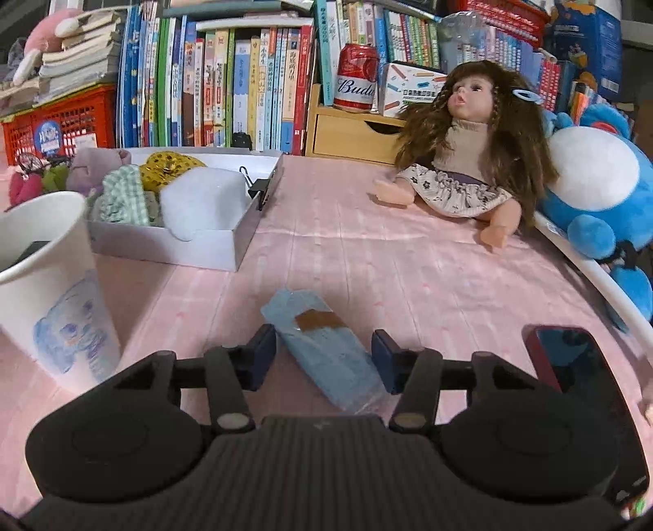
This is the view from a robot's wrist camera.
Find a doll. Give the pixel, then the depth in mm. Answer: [469, 163], 335 millimeters
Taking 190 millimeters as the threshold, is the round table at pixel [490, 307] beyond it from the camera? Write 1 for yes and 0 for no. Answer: I can't see the round table here.
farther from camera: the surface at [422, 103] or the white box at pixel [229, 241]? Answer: The surface at [422, 103] is more distant.
